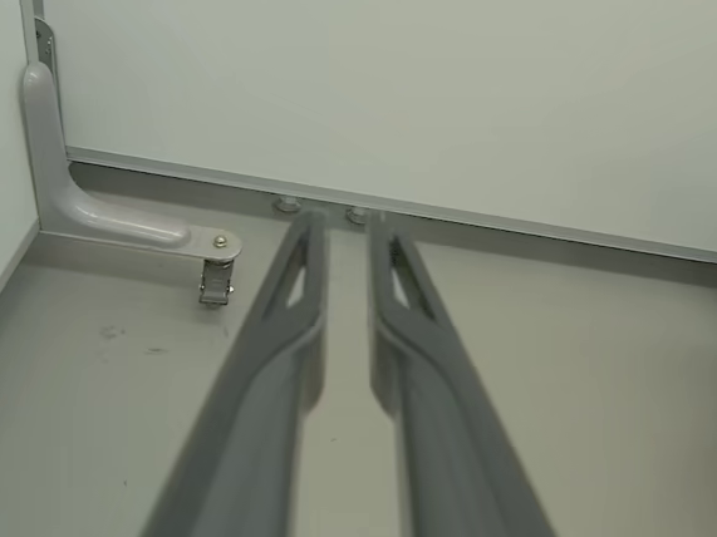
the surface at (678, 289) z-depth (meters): 0.91
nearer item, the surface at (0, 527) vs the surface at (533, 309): surface at (0, 527)
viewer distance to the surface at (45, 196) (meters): 0.59
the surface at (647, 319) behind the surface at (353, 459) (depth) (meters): 0.24
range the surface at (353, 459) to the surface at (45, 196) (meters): 0.40
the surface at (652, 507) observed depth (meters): 0.64
